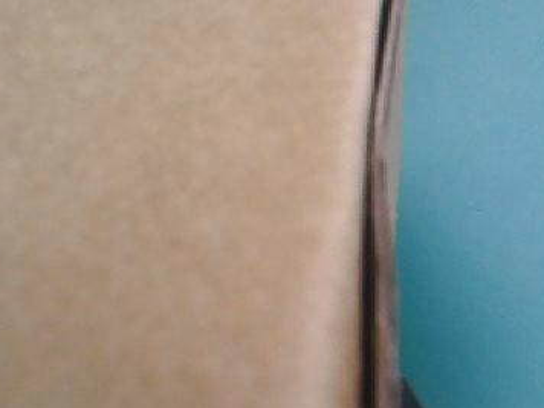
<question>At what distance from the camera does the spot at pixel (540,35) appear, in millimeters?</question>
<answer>The depth is 277 mm.</answer>
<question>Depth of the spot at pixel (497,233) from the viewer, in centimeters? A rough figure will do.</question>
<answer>I'd estimate 27 cm.</answer>
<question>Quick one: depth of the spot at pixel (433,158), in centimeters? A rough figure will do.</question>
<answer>28 cm or so.</answer>
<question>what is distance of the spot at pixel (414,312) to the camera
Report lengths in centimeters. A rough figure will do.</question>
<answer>I'd estimate 28 cm.</answer>
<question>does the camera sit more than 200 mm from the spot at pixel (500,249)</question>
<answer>yes</answer>
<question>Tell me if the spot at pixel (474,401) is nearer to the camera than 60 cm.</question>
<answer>yes</answer>
